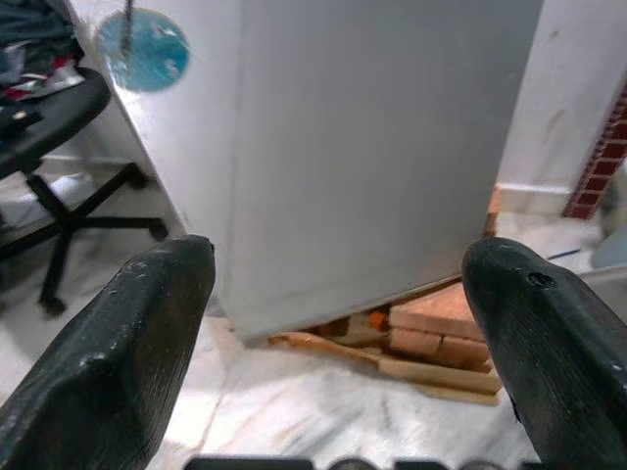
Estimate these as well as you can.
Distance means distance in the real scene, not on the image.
point x=435, y=414 ↔ point x=570, y=192 distance: 68 cm
greater camera distance (point x=600, y=250, point x=446, y=392): point x=600, y=250
point x=600, y=250 ↔ point x=34, y=111 distance: 134 cm
point x=533, y=205 to point x=180, y=454 dist: 104 cm
camera range to point x=180, y=454: 79 cm
